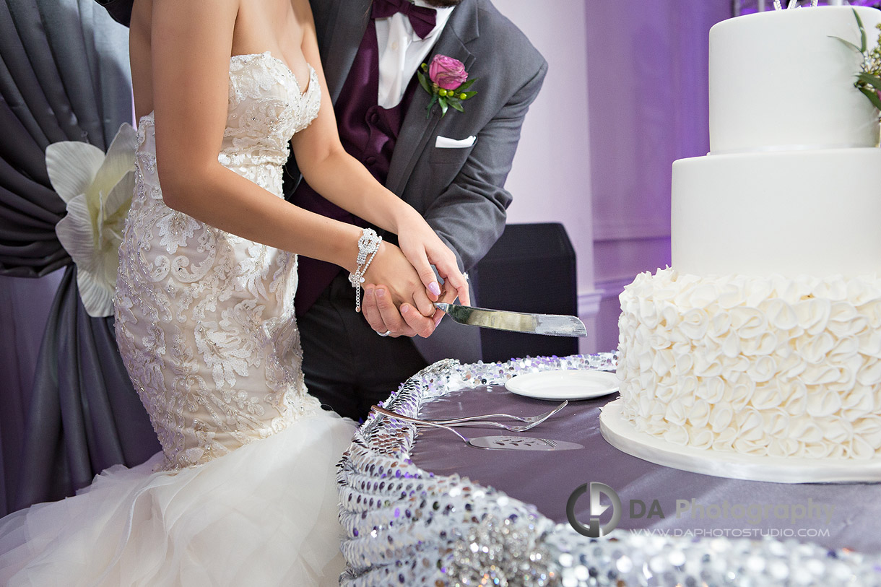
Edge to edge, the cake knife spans 0.03m.
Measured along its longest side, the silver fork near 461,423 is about 0.24m.
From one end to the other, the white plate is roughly 0.18m.
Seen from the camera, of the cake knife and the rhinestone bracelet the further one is the rhinestone bracelet.
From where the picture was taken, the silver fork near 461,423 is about 1.18m away.
